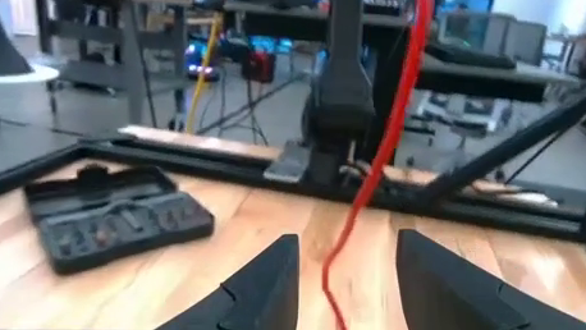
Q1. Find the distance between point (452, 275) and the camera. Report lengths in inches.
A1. It's 3.0in away.

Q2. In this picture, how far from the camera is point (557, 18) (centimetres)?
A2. Roughly 425.4cm.

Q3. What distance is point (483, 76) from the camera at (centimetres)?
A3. Roughly 91.0cm.

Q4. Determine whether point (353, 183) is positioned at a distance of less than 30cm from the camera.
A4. no

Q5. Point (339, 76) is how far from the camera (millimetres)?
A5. Approximately 524mm.

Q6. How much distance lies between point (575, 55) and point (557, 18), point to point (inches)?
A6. Looks like 17.6in.

